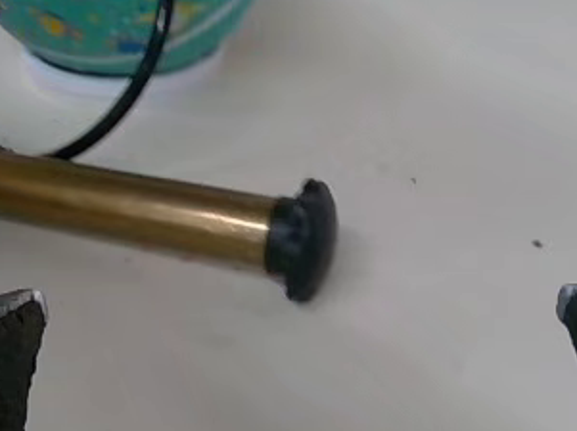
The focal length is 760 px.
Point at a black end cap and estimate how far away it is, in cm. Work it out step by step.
Location: (301, 236)
Endpoints: (292, 299), (311, 181)
Apparent size = sqrt((311 - 292)^2 + (299 - 181)^2) = 120 px
Real size ≈ 4.6 cm
Depth = focal length * real size / apparent size = 760 * 4.6 / 120 = 29.1 cm
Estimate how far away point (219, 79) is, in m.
0.43
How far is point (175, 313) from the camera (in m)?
0.29
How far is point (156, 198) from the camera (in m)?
0.30
